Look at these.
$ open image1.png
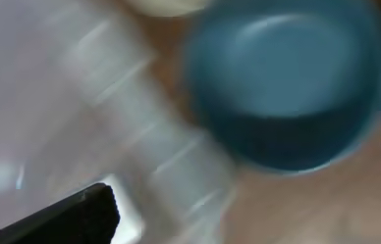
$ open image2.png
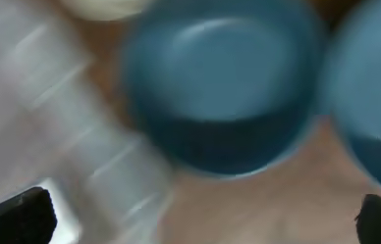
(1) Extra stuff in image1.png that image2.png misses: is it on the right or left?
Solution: Left
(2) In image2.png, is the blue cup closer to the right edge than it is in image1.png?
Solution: No
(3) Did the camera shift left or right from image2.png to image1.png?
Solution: Left
